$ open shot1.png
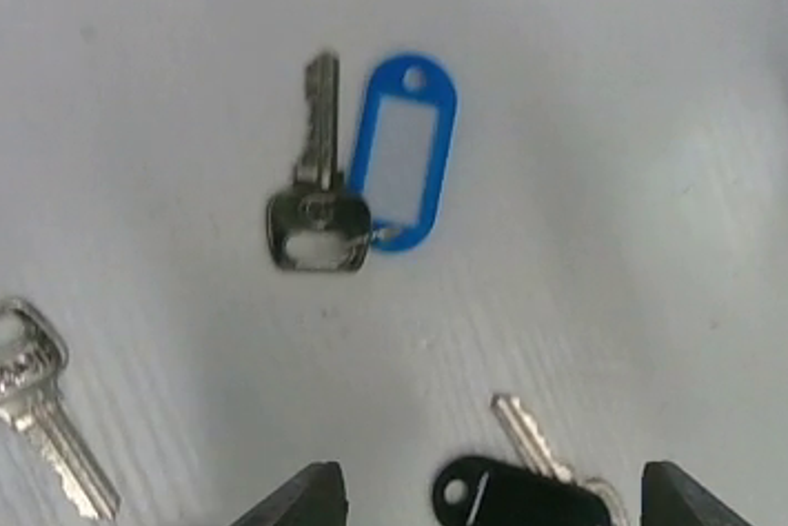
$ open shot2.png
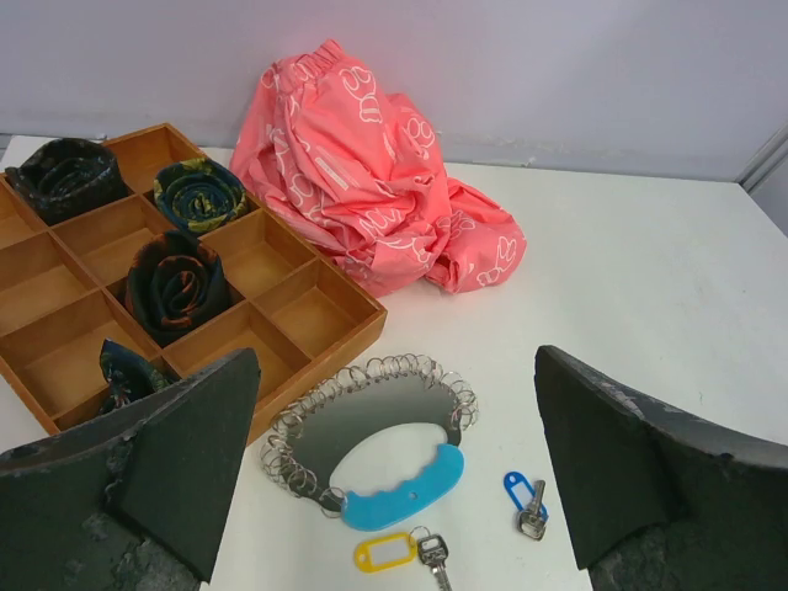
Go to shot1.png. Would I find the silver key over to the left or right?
left
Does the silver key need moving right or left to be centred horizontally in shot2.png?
left
